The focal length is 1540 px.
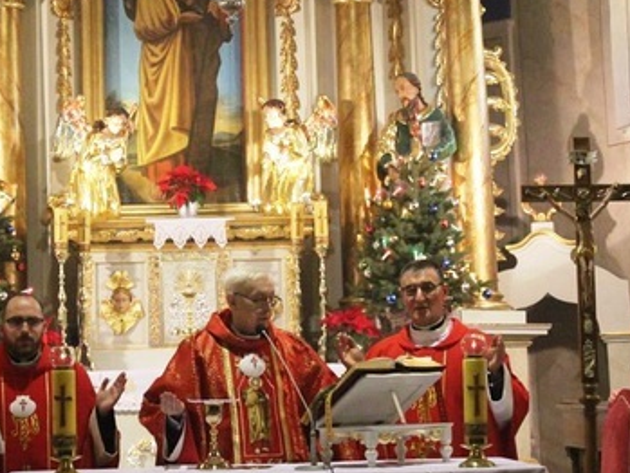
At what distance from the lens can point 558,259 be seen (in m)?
14.9

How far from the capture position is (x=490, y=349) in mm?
6422

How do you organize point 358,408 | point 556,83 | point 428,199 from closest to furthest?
1. point 358,408
2. point 428,199
3. point 556,83

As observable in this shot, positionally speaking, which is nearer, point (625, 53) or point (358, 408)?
point (358, 408)

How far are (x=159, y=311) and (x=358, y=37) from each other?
3.23 meters

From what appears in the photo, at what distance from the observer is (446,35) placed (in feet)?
47.3

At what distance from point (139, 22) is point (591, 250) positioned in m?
9.09

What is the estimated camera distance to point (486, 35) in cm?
1630

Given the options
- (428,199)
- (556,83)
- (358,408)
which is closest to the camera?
(358,408)

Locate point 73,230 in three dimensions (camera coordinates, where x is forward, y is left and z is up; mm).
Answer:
(13656, 2148, 56)

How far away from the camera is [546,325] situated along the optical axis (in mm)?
13556

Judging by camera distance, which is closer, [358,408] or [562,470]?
[358,408]

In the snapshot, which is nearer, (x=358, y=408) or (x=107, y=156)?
(x=358, y=408)

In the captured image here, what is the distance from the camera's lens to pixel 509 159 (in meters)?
16.0

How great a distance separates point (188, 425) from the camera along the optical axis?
634 cm

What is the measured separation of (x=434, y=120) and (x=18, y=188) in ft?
12.5

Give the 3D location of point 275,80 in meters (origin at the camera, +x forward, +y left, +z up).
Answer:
(14.61, 0.38, 1.48)

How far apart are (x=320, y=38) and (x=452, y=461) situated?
9266 mm

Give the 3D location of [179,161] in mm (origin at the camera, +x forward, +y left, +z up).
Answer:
(14334, 1261, 697)

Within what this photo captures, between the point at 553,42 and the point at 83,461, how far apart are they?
34.3 feet

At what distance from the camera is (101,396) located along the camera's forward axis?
245 inches

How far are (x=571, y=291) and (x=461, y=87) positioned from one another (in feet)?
7.42

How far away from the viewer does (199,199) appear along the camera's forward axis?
13960mm
